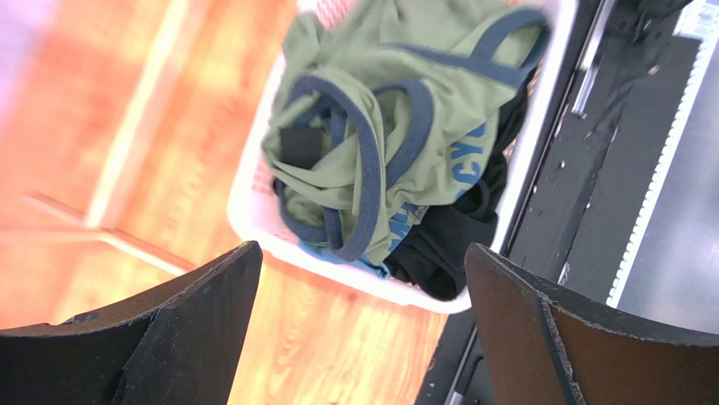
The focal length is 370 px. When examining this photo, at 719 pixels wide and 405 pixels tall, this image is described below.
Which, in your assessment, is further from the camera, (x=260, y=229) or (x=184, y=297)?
(x=260, y=229)

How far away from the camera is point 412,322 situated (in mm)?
444

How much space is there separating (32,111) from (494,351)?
0.718 metres

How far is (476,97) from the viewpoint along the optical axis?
11.48 inches

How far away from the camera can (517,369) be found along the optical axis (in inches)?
3.82

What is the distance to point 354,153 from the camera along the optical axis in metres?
0.287

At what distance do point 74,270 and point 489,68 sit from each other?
592 millimetres

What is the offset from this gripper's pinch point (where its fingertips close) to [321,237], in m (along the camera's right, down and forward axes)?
(-0.040, 0.010, 0.196)

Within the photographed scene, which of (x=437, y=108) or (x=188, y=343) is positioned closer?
(x=188, y=343)

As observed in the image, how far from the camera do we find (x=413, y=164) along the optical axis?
0.284m

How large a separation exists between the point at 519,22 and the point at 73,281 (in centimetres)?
63.4

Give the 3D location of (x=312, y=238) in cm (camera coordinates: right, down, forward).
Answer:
(-5.0, 3.1, 35.0)

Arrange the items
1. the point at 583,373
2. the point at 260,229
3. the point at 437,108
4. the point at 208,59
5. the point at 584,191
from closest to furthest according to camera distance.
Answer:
the point at 583,373 → the point at 437,108 → the point at 260,229 → the point at 584,191 → the point at 208,59

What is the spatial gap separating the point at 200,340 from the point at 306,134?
25.2 cm

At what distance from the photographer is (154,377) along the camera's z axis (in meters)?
0.074

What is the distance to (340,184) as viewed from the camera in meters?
0.295

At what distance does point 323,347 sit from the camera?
454 mm

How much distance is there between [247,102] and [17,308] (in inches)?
17.49

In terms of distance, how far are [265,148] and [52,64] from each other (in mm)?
467

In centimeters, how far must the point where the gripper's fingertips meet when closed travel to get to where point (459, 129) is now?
17.4

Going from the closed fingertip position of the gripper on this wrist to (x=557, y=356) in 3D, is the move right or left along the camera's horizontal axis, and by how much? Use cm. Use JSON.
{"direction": "right", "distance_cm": 4.2}

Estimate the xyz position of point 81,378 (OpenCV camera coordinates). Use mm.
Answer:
(-44, 27, 56)

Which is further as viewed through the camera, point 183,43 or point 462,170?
point 183,43

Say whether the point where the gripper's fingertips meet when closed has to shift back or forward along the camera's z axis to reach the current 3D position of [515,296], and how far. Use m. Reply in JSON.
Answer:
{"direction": "back", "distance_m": 0.051}

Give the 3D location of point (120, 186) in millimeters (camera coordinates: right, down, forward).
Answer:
(-323, -26, 478)

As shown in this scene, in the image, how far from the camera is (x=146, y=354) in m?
0.071

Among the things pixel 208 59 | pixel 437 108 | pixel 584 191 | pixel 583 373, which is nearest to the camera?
pixel 583 373
